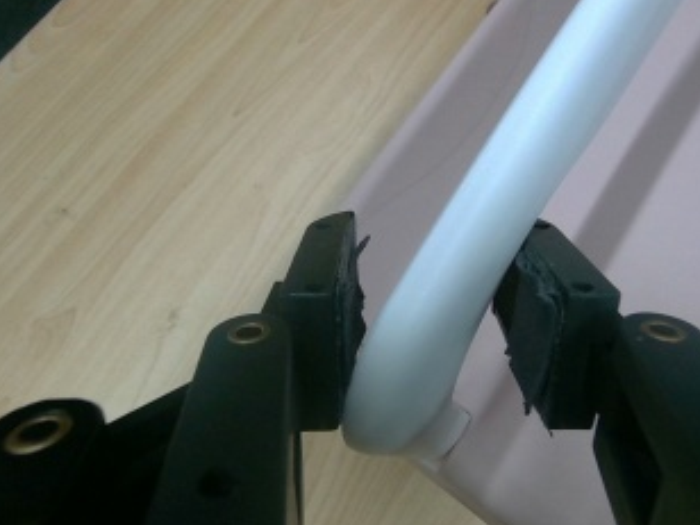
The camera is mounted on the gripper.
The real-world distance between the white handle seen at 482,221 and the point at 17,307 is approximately 364 mm.
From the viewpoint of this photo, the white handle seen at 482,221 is 89 mm away.
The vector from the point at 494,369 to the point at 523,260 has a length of 117 mm.
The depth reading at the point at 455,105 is 215 mm.
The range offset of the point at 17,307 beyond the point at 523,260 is 261 mm.
